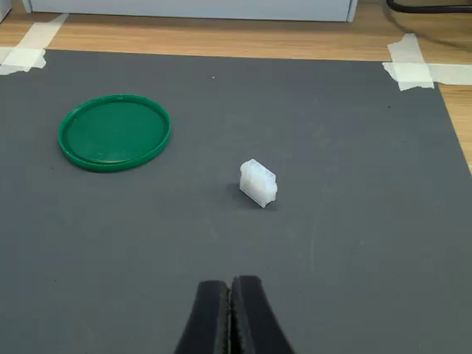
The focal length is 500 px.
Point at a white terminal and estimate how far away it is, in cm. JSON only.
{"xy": [257, 183], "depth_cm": 34.7}
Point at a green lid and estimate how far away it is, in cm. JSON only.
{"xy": [114, 132], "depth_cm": 40.3}
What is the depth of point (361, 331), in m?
0.285
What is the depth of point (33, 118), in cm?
42.3
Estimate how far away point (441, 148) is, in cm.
38.7
